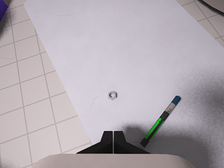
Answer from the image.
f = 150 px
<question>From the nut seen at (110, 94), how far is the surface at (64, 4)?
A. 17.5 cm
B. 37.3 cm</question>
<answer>A.</answer>
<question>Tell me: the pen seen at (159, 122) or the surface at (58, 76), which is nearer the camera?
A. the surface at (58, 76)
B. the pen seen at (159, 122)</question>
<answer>B.</answer>
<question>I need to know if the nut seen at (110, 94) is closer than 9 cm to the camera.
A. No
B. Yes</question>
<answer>A.</answer>
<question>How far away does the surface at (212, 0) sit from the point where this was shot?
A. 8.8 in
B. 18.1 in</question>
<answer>A.</answer>
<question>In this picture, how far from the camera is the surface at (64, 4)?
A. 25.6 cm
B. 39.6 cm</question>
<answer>A.</answer>
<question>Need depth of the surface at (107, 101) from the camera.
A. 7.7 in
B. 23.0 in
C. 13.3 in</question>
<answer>A.</answer>
